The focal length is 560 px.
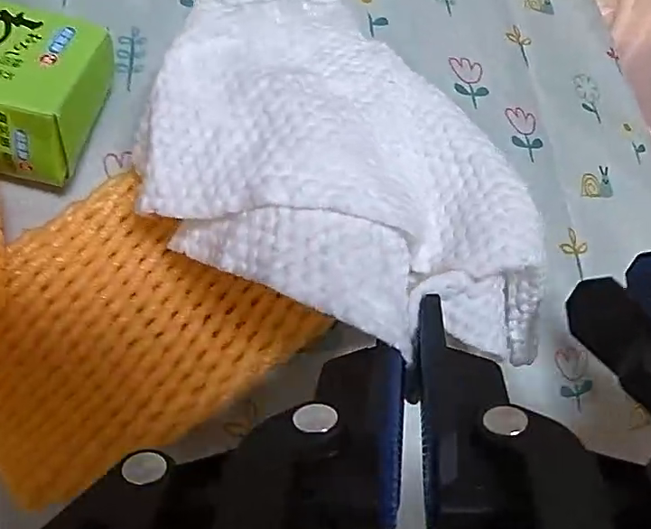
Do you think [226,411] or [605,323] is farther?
[226,411]

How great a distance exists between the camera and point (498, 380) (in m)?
0.097

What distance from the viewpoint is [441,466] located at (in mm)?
81

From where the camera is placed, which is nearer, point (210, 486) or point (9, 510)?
point (210, 486)

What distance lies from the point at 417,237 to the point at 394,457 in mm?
54

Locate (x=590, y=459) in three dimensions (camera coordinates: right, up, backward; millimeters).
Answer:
(36, -30, -70)

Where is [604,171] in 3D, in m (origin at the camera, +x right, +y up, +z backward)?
(0.119, 0.038, -0.214)

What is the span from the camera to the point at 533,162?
8.00 inches

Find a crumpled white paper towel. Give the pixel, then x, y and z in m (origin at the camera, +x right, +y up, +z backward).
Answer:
[320, 140], at (-0.001, 0.027, -0.121)

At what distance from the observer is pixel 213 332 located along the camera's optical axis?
0.458 feet

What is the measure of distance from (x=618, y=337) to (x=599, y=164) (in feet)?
0.411

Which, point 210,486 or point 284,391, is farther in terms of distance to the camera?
point 284,391

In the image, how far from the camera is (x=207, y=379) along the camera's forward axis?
13.5cm

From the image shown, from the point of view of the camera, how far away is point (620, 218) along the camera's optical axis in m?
0.210

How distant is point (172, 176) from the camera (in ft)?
0.410

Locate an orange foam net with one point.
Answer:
(113, 329)

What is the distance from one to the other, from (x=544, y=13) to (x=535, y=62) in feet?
0.119

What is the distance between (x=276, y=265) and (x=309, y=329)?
0.035 m

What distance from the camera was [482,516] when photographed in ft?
0.238
